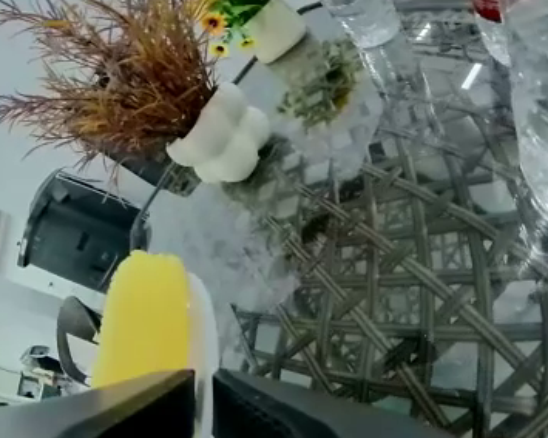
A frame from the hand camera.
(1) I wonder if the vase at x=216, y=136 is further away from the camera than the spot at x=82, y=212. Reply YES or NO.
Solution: NO
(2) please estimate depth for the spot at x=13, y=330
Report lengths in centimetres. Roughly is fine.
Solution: 223 cm
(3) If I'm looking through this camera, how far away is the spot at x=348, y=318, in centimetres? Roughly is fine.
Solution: 14 cm
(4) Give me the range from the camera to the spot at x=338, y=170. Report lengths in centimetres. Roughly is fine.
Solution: 20 cm
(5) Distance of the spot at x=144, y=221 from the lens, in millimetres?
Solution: 453 mm
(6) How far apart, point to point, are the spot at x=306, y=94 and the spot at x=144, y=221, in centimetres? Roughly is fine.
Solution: 39 cm
